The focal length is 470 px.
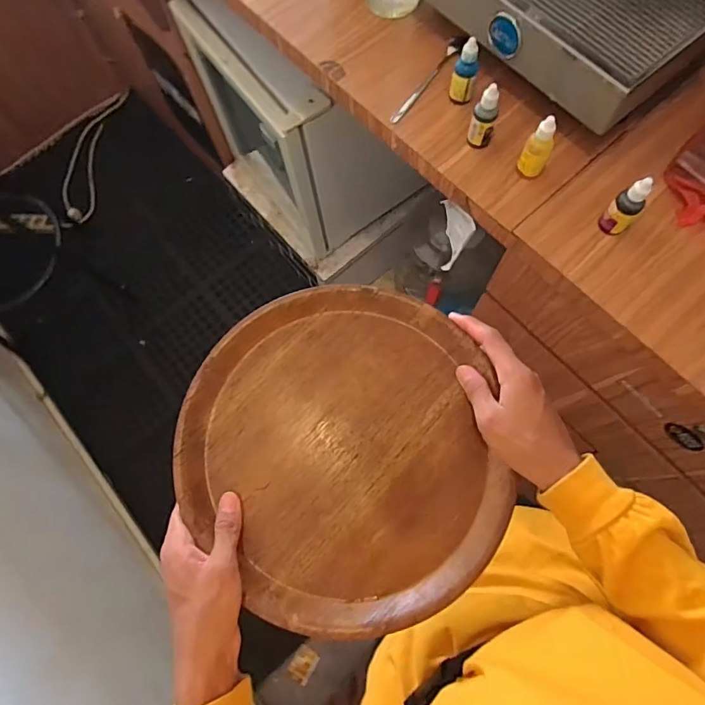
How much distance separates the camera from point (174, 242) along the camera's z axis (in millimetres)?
1675

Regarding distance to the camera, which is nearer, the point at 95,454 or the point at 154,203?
the point at 95,454

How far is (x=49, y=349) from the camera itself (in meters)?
1.523

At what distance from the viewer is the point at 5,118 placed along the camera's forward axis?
5.457ft

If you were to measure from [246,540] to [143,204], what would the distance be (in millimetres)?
1642

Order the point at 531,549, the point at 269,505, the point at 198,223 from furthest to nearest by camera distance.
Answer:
the point at 198,223, the point at 531,549, the point at 269,505

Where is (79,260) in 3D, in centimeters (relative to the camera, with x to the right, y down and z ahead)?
(-93.3, -31.4, 160.1)

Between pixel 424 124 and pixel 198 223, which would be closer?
pixel 424 124

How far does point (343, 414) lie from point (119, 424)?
4.368 ft

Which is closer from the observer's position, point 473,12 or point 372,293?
point 372,293

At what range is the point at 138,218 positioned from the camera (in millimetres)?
1703

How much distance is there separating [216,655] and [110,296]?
58.97 inches

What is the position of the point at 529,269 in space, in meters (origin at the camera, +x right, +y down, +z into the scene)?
(0.222, -0.105, 0.589)

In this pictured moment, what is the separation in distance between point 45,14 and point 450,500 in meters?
2.016

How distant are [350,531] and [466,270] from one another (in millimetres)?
927

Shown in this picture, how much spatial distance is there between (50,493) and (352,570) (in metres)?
1.071

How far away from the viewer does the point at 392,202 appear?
1.287 metres

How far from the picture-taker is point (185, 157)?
5.806 feet

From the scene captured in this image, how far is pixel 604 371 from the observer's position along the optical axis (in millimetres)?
619

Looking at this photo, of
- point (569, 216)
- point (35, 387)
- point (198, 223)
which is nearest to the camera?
point (569, 216)

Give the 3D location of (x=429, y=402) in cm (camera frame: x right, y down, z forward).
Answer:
(7.1, 4.6, 43.2)

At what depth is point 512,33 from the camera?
0.552m

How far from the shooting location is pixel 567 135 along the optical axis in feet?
1.957
